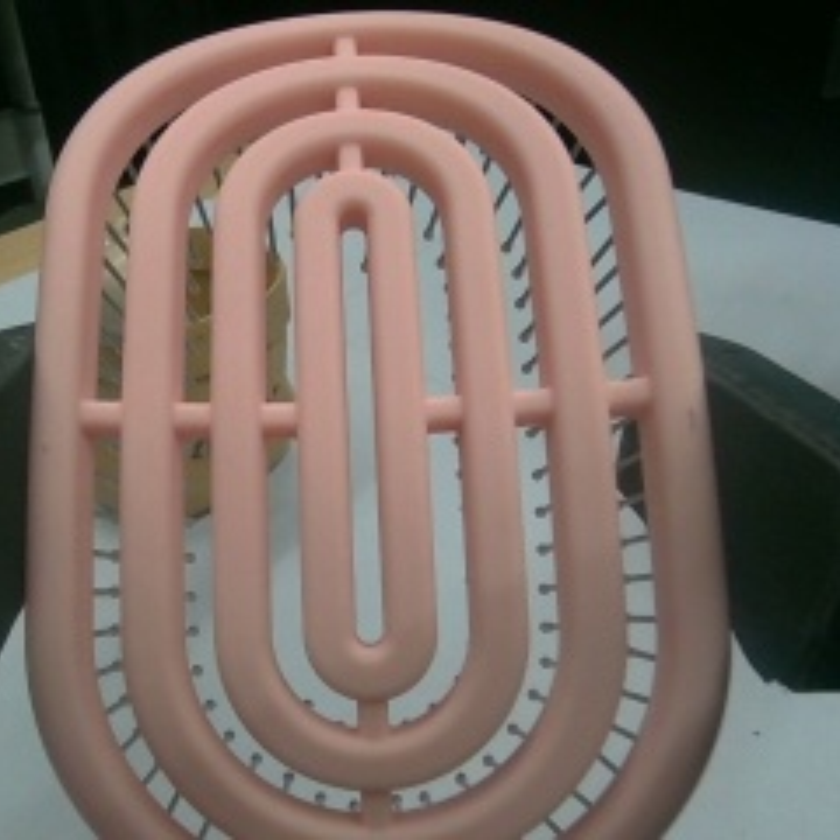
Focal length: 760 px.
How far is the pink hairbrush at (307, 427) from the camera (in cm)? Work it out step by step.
Actual span ≈ 6.7 cm
Opposite edges: (36, 427), (708, 427)
Apparent span = 708 - 36 = 672 px
Depth = focal length × actual span / apparent span = 760 × 6.7 / 672 = 7.6 cm
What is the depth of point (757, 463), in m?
0.072
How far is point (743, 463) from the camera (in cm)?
7.4
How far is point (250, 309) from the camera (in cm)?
8.1
